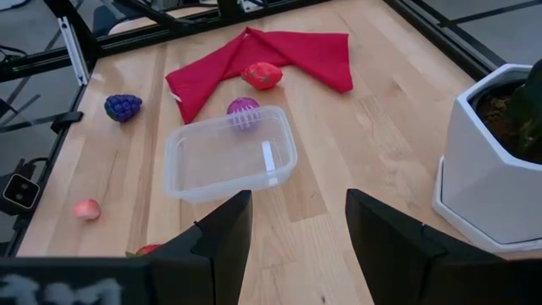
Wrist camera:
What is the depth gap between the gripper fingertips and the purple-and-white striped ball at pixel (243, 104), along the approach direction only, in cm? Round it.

Something like 33 cm.

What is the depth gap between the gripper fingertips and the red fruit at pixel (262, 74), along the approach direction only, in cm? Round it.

Something like 40 cm.

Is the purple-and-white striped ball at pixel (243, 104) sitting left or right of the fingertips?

Left.

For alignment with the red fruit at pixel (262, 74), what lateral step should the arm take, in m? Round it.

0.03 m to the left to line up with the red fruit at pixel (262, 74).

